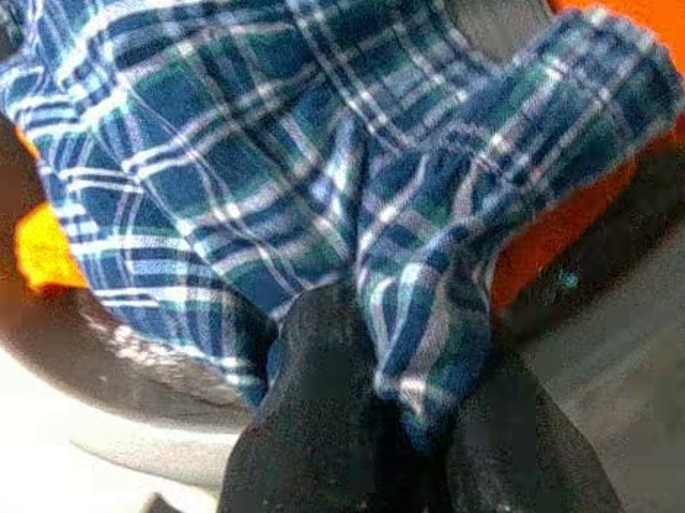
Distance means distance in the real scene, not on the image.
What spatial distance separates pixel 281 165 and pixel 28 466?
0.997 metres

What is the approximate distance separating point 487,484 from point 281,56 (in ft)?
0.279

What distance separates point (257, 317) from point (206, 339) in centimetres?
1.0

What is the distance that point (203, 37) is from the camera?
0.108m

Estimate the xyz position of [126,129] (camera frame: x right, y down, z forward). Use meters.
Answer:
(-0.040, -0.024, 0.110)

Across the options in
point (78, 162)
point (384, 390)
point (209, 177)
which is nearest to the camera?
point (384, 390)

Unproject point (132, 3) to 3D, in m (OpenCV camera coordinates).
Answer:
(-0.038, -0.046, 0.109)

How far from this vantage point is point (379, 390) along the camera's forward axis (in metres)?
0.065

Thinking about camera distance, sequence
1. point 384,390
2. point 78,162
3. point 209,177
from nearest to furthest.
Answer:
point 384,390 < point 209,177 < point 78,162

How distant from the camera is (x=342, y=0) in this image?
0.113m

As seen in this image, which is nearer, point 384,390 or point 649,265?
point 384,390

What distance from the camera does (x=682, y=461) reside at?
2.006 feet

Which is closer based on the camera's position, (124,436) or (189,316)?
(189,316)

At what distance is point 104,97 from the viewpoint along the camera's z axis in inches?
4.45

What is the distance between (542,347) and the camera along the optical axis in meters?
0.106

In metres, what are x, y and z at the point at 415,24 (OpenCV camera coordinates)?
(0.014, -0.046, 0.119)

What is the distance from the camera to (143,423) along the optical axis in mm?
131

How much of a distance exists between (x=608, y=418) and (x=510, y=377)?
2.178 feet

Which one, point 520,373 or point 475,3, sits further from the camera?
point 475,3

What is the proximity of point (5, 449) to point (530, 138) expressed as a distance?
42.46 inches

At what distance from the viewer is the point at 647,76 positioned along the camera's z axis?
0.076m

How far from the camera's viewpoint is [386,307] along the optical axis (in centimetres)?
7.0
